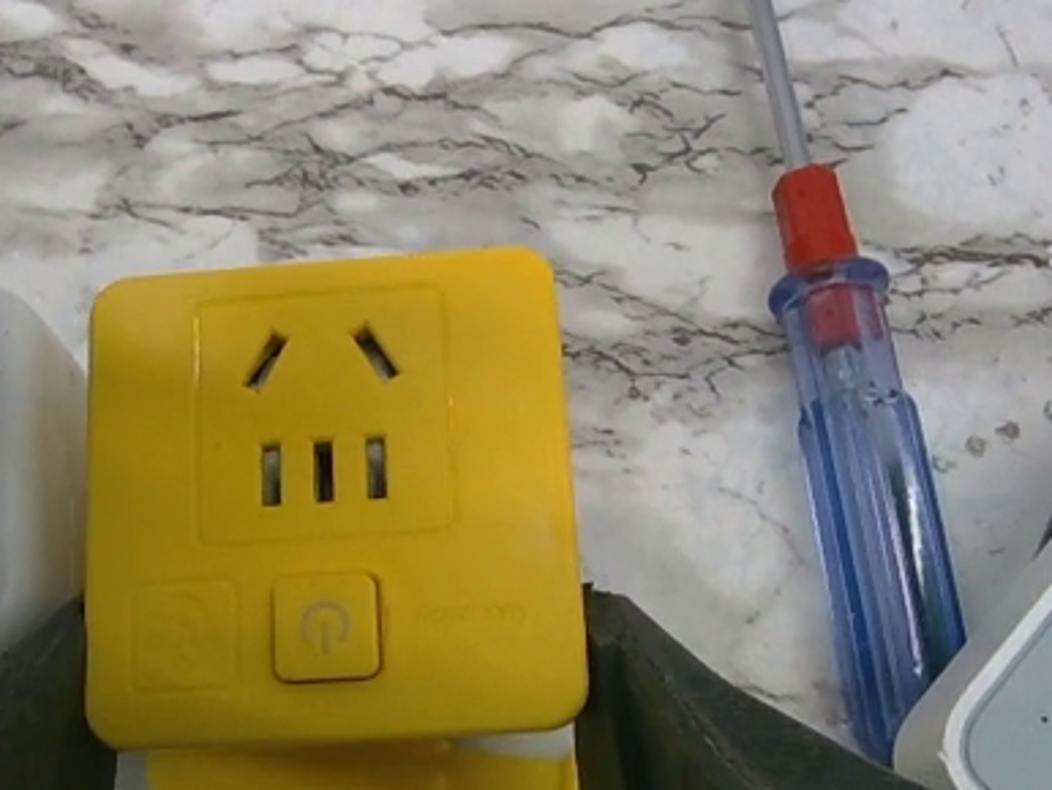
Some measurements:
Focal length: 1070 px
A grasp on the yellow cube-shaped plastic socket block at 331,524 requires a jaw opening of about 5.8 cm.
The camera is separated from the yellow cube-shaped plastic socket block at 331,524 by 12.5 cm.
